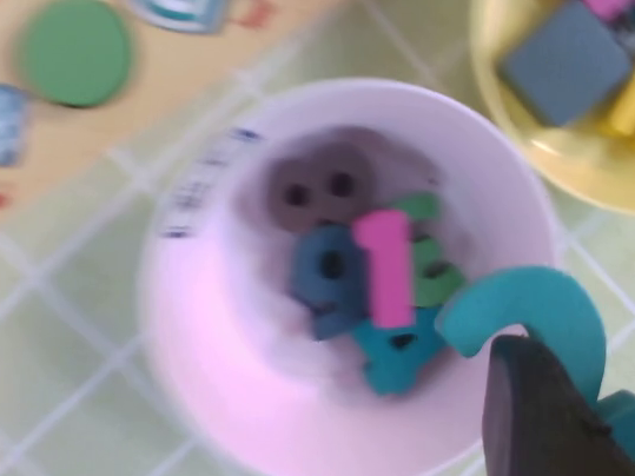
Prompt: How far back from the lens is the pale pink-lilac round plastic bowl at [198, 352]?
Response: 222 millimeters.

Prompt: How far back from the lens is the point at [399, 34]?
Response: 244 millimeters.

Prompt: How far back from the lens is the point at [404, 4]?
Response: 243 millimeters.

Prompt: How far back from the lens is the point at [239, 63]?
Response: 240 millimeters.

